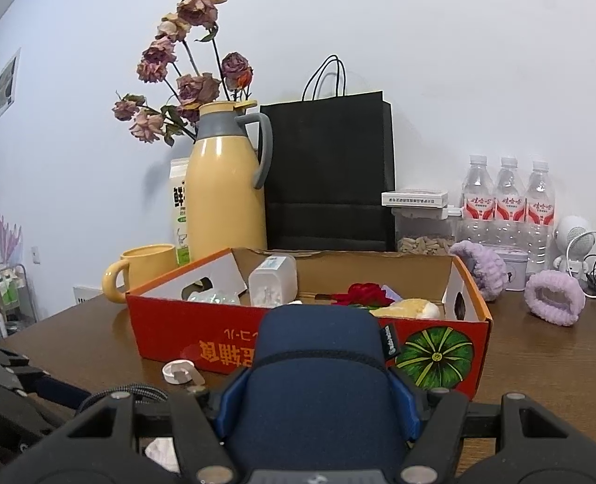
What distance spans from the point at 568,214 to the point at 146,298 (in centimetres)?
72.1

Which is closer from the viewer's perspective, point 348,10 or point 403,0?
point 403,0

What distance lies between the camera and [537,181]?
53.3cm

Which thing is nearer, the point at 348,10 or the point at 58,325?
the point at 58,325

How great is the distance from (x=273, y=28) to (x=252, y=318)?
72.8cm

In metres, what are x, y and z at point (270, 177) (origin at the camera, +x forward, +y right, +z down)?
(0.671, -0.053, -0.126)

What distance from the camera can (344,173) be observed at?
60.2cm

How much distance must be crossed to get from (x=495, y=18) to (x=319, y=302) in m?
0.670

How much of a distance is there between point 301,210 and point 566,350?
0.494 metres

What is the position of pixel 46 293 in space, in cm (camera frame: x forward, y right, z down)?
(135.2, -122.5, 19.6)

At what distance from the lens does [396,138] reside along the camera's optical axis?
0.658m

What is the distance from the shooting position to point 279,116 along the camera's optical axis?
647mm

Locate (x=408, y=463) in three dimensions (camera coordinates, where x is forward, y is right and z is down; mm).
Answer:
(54, 21, 41)

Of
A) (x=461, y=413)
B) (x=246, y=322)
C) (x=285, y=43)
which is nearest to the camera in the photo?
(x=461, y=413)

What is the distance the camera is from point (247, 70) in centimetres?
53.1

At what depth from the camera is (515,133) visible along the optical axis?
557 millimetres

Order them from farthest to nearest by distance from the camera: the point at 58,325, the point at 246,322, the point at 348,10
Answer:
1. the point at 348,10
2. the point at 58,325
3. the point at 246,322

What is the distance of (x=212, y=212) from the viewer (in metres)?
0.546

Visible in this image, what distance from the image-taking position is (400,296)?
451 millimetres

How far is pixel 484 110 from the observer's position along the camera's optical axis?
57.5 cm

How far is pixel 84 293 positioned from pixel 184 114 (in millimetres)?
948

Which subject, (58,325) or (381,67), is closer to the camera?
(58,325)

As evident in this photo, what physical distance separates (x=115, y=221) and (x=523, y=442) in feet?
3.870
